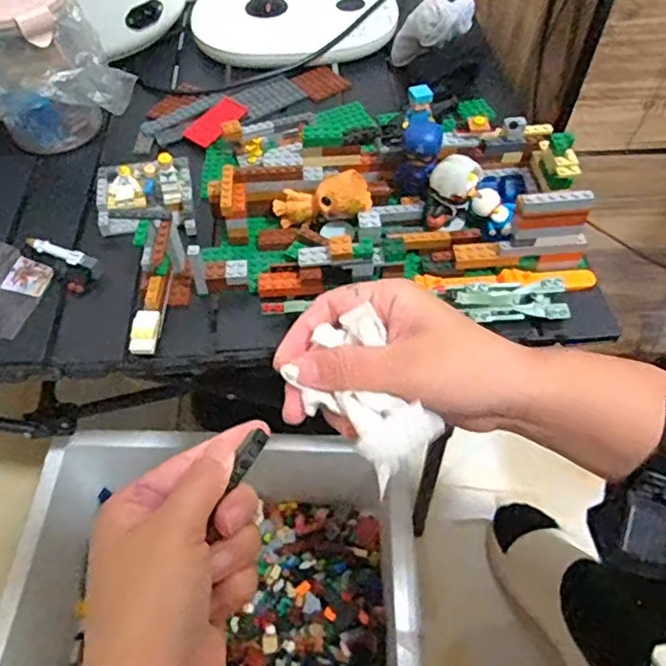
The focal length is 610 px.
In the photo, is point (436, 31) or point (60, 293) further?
point (436, 31)

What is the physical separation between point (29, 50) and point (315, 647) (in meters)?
0.677

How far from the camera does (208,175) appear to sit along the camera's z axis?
0.570m

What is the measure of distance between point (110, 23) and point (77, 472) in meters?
0.553

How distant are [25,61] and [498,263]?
1.392 ft

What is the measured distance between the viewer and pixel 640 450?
0.322 meters

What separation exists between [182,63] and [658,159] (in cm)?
52.8

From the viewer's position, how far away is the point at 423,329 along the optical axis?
0.319m

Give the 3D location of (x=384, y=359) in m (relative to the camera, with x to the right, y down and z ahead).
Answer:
(0.025, 0.013, 0.313)

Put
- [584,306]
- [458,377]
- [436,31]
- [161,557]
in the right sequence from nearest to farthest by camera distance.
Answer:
[161,557] → [458,377] → [584,306] → [436,31]

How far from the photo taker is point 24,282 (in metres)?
0.480

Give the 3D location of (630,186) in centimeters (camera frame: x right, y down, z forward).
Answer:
(32.1, -16.1, 67.2)

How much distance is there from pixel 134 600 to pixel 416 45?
0.558m

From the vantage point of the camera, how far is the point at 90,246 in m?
0.510

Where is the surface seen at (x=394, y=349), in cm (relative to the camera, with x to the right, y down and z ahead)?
(3.0, 0.7, 31.4)

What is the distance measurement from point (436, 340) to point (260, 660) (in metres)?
0.564

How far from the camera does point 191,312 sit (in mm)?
480

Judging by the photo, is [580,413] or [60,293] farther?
[60,293]

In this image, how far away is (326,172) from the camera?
1.668 ft

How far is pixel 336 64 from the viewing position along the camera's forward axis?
2.159 feet

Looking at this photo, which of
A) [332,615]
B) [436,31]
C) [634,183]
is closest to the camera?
[436,31]

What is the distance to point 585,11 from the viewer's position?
533 millimetres

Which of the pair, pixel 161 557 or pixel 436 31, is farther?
pixel 436 31
